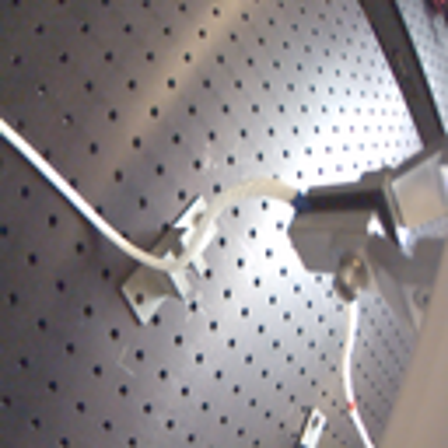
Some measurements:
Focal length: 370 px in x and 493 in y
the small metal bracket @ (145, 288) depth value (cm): 27
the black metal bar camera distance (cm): 52
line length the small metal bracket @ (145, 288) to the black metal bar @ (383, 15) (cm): 49
